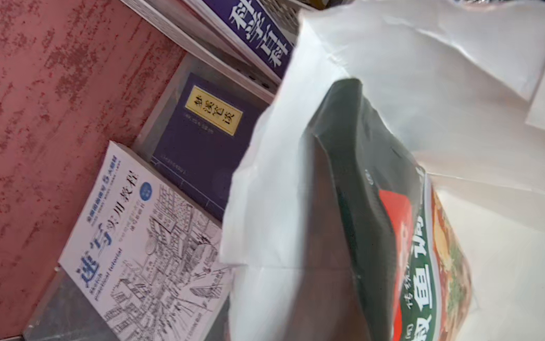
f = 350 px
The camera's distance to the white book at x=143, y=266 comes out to 44.7 centimetres.
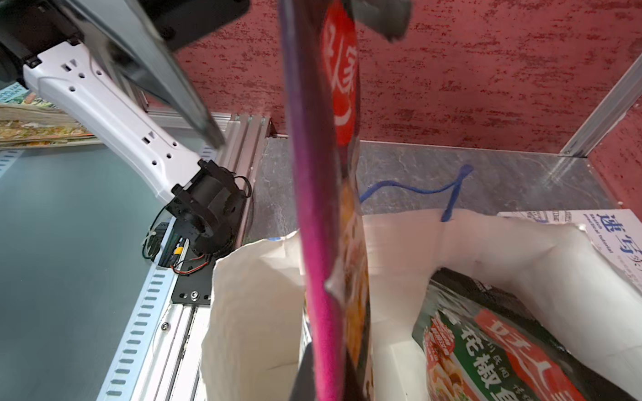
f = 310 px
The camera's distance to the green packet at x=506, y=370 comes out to 26.0 centimetres.
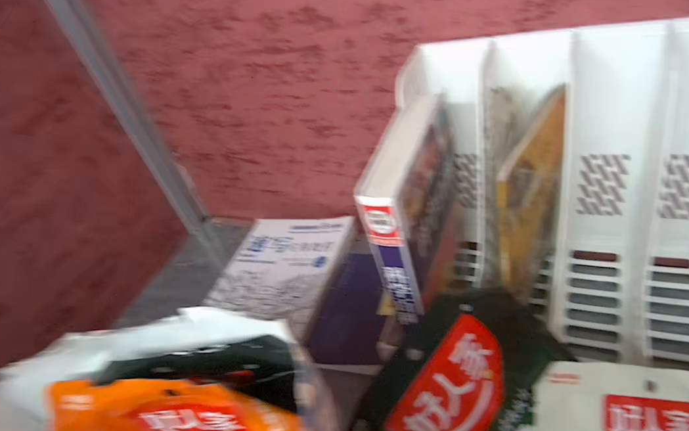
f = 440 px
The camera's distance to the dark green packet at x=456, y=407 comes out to 29.6 centimetres.
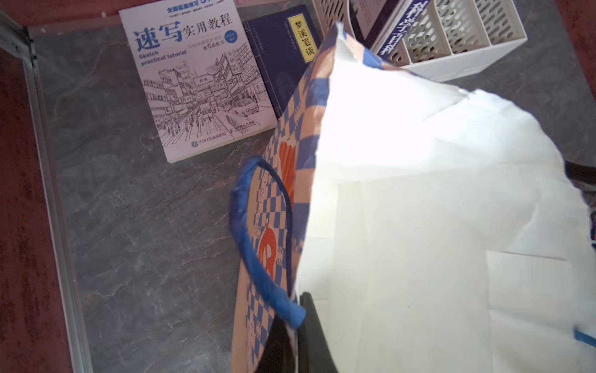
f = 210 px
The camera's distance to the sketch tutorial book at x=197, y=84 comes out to 35.6 centimetres.
